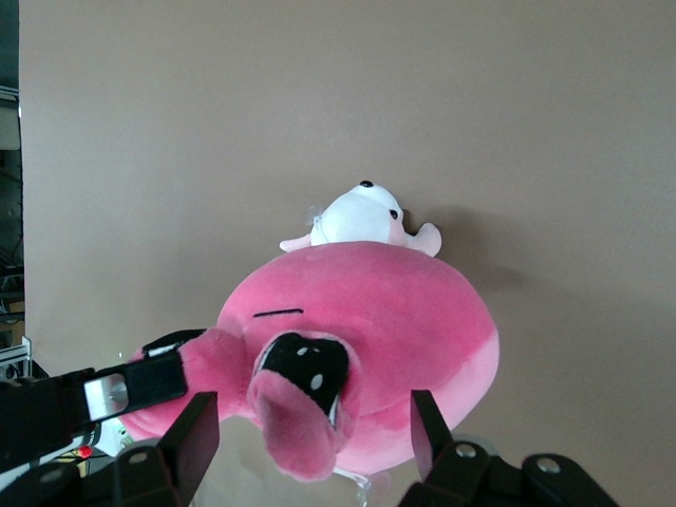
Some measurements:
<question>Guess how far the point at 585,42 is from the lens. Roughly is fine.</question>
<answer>418 millimeters.</answer>
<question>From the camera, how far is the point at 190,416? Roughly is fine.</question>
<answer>133 millimeters.</answer>
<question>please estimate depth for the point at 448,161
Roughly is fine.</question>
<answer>510 millimeters.</answer>
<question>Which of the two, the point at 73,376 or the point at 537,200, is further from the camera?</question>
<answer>The point at 537,200.</answer>
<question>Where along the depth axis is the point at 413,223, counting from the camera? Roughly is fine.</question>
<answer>544 millimeters.</answer>
